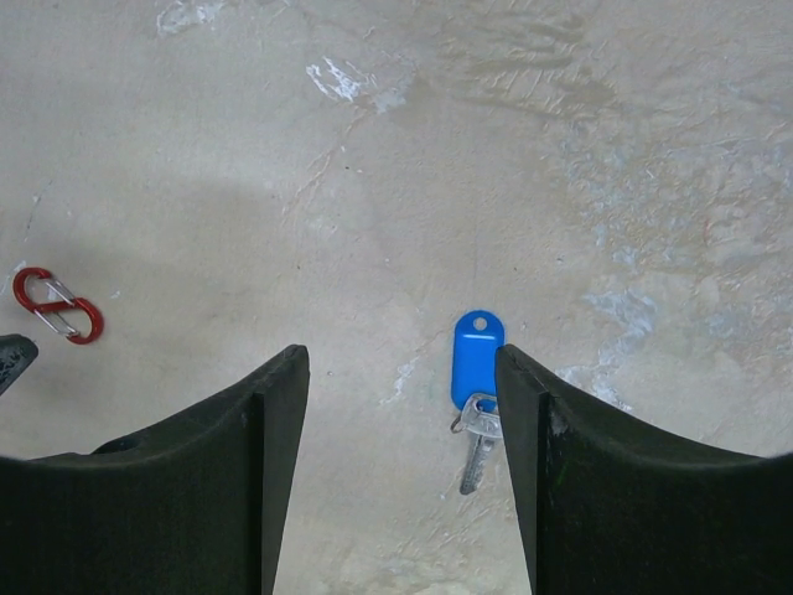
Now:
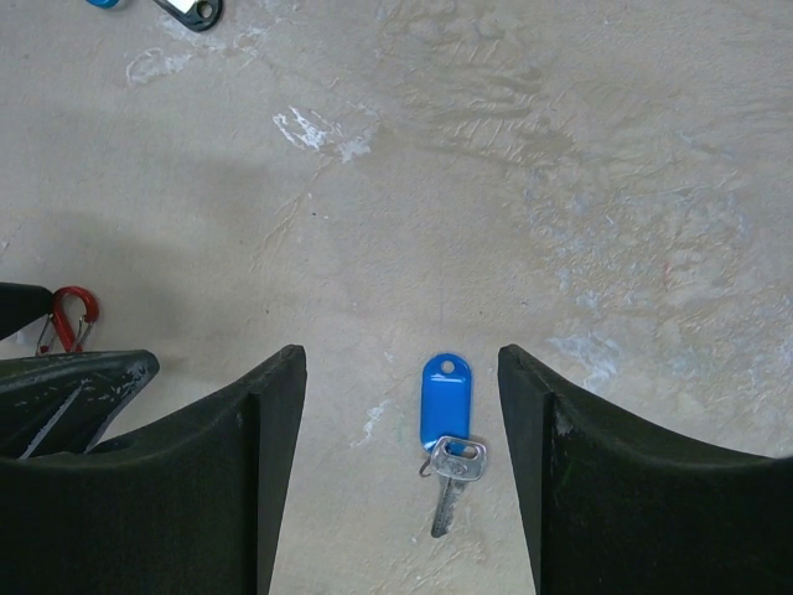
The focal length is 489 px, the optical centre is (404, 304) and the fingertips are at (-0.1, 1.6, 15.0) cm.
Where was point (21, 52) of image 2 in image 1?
[50, 2]
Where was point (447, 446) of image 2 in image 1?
[478, 403]
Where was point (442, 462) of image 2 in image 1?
[473, 420]
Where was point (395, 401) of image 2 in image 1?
[426, 357]
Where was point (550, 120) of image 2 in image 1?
[592, 70]
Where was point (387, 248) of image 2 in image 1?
[421, 203]
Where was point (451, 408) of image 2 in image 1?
[483, 365]
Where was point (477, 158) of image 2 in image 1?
[515, 109]
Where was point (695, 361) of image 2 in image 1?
[734, 319]
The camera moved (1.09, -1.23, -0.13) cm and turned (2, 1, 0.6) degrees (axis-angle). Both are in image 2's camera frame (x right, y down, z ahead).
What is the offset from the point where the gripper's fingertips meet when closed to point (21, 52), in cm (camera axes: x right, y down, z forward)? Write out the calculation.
In image 1: (50, 2)
Lens distortion: small
With the camera's turn undone = (50, 2) rotated by (-2, -1, -0.6) degrees = (41, 25)
Shift in y = 25 − 52 = -27 px
Pixels from centre = 25 − 304 = -279 px
Depth = (focal length × move down − pixels from centre × move ahead) / shift = (489 × (-1.23) − (-279) × (-0.13)) / (-27) = (-601.47 − 36.27) / (-27) = -637.74 / (-27) = 23.6 cm
Right of the camera ≈ -18.8 cm
Down from the camera ≈ -12.3 cm
From the fingertips = (right, down, depth) − fingertips = (-18.8, -12.3, 23.6) − (-0.1, 1.6, 15.0) = (-18.7, -13.9, 8.6) cm
Between the fingers? no
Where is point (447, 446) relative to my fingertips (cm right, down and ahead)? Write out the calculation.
In image 1: (478, 403)
Lens distortion: small
With the camera's turn undone = (478, 403) rotated by (-2, -1, -0.6) degrees = (471, 420)
Shift in y = 420 − 446 = -26 px
Pixels from centre = 420 − 304 = 116 px
Depth = (focal length × move down − pixels from centre × move ahead) / shift = (489 × (-1.23) − 116 × (-0.13)) / (-26) = (-601.47 − (-15.08)) / (-26) = -586.39 / (-26) = 22.6 cm
Right of the camera = (x − centre x) × depth / focal length = (447 − 404) × 22.6 / 489 = 2.0 cm
Down from the camera = (y − centre y) × depth / focal length = (446 − 304) × 22.6 / 489 = 6.6 cm
From the fingertips = (right, down, depth) − fingertips = (2.0, 6.6, 22.6) − (-0.1, 1.6, 15.0) = (2.1, 5.0, 7.6) cm
Between the fingers? no
